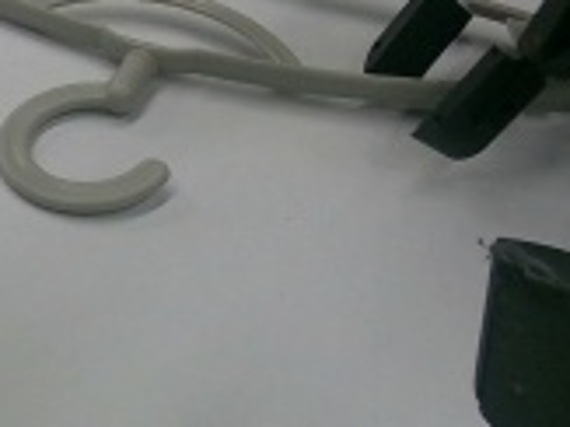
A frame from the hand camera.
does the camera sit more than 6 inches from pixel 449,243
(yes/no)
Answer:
Yes
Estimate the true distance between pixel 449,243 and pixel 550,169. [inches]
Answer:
roughly 2.7 inches
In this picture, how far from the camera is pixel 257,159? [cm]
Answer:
Around 28.0 centimetres.
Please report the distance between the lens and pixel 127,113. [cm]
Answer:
Pixel 127,113 sits about 28.3 centimetres away.
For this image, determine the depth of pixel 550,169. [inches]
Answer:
Around 12.4 inches.
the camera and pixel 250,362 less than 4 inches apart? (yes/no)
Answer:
No
